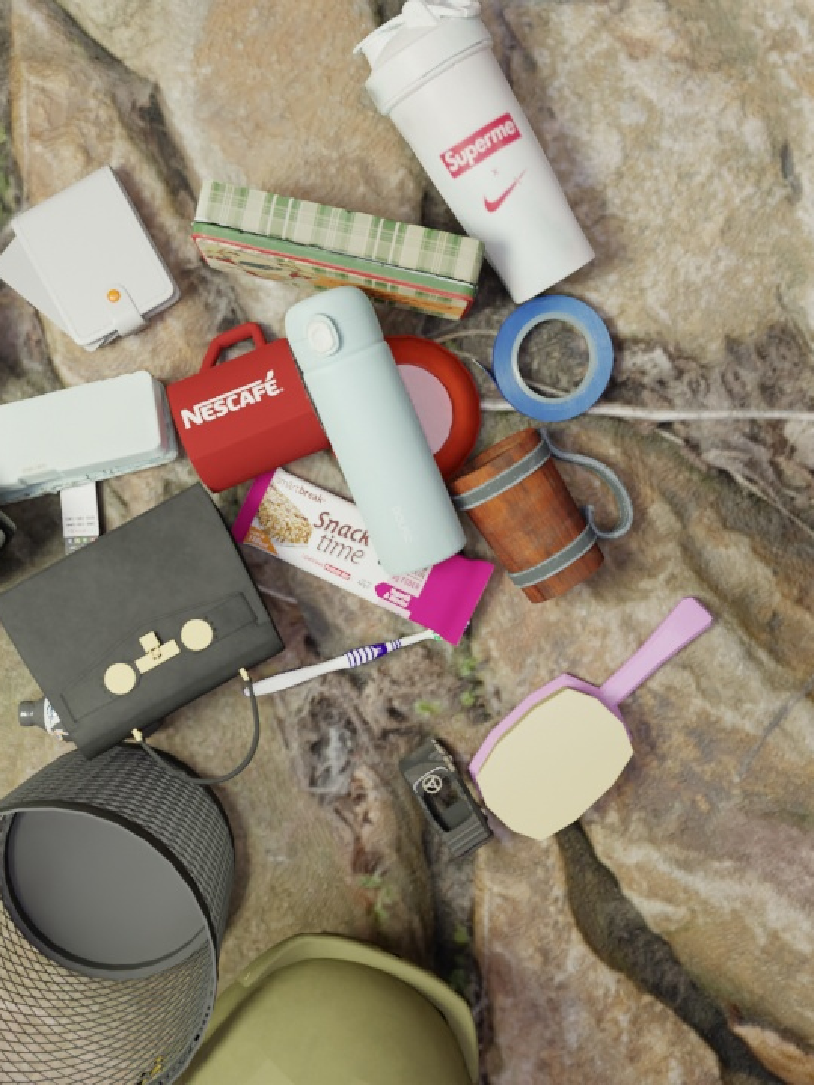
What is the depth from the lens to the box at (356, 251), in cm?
99.8
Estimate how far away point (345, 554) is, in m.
1.055
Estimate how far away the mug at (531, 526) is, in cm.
103.8
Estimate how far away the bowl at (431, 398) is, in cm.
104.8
